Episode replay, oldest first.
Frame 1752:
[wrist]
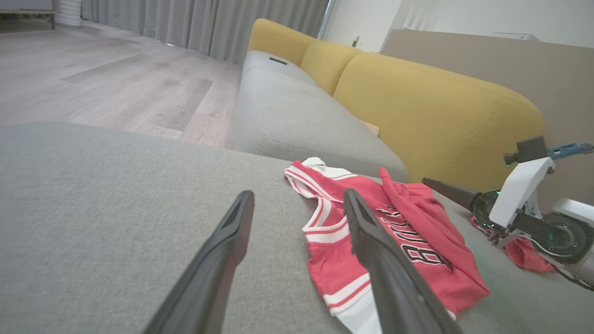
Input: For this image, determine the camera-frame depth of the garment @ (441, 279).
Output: 26.5 cm from the camera.
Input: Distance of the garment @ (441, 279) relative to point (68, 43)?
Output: Somewhere around 276.0 cm.
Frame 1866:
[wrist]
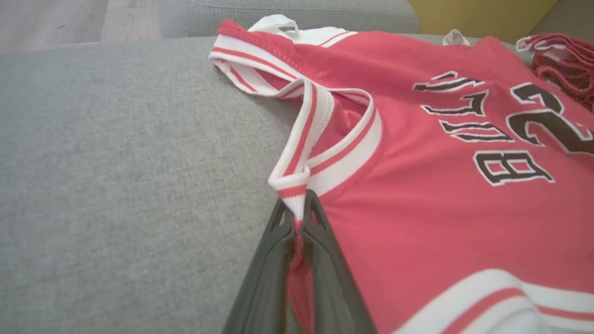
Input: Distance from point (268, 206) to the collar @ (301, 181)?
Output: 2.2 cm
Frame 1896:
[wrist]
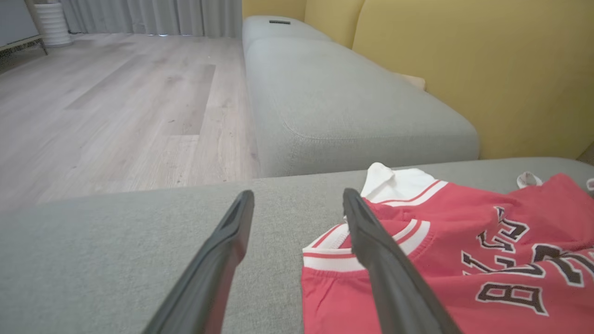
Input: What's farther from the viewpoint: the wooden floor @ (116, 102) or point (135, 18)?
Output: Point (135, 18), it's more distant.
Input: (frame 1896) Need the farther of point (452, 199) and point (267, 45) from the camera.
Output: Point (267, 45).
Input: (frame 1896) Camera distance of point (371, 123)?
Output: Point (371, 123) sits about 51.5 cm away.
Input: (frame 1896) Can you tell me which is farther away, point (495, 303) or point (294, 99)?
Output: I'd go with point (294, 99).
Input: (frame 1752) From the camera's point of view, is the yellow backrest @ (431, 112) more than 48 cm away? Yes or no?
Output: Yes
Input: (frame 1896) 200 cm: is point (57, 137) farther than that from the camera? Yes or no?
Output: No
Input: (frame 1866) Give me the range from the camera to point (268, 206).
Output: That's 10.8 cm.
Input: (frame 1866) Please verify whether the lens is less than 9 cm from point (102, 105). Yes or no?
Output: No
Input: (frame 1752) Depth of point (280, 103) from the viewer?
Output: I'd estimate 81.3 cm.
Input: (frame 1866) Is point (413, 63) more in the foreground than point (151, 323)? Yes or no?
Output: No
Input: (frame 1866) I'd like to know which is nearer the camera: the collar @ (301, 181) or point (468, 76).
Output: The collar @ (301, 181) is in front.
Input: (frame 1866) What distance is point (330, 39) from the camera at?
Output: Roughly 21.9 cm.
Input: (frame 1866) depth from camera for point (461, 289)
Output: About 8.6 cm from the camera.
